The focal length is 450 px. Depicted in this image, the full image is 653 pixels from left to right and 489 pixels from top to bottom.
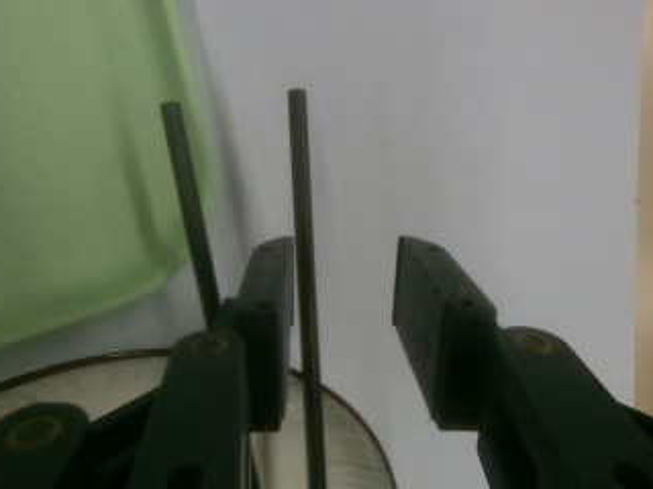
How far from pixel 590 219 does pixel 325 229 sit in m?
0.153

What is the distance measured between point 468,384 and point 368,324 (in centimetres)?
9.6

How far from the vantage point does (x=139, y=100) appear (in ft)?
0.380

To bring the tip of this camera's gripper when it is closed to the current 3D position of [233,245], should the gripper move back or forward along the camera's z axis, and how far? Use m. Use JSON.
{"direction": "forward", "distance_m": 0.024}

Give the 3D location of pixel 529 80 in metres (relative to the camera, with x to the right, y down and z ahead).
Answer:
(0.085, -0.069, 0.190)

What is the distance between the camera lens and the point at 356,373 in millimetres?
171

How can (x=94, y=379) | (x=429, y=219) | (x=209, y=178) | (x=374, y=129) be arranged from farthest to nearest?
1. (x=429, y=219)
2. (x=374, y=129)
3. (x=209, y=178)
4. (x=94, y=379)

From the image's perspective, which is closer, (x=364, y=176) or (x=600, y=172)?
(x=364, y=176)

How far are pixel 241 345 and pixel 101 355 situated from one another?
6.2 centimetres

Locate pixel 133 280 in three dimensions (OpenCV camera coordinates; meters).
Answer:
(-0.052, 0.010, 0.118)

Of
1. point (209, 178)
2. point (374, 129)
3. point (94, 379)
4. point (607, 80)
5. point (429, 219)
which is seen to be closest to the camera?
point (94, 379)

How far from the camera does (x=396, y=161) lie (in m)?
0.164

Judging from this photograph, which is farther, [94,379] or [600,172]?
[600,172]

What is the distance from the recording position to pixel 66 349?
110 millimetres

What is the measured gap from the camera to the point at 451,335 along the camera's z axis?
0.239 feet

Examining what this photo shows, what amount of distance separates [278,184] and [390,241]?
0.051 meters

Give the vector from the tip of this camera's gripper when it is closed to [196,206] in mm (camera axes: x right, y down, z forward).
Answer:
(-39, -17, 7)

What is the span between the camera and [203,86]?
0.407 ft

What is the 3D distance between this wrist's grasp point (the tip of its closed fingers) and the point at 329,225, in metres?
0.044

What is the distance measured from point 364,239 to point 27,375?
0.110m

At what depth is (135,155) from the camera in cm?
11.7

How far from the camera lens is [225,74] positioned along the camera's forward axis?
127 millimetres

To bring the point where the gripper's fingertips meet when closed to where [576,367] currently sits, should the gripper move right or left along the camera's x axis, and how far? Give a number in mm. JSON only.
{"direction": "right", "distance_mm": 33}

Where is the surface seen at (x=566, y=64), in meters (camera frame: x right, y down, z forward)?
(0.105, -0.079, 0.198)

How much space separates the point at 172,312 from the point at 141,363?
2.0 cm

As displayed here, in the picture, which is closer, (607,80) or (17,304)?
(17,304)

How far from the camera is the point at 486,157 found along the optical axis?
186mm
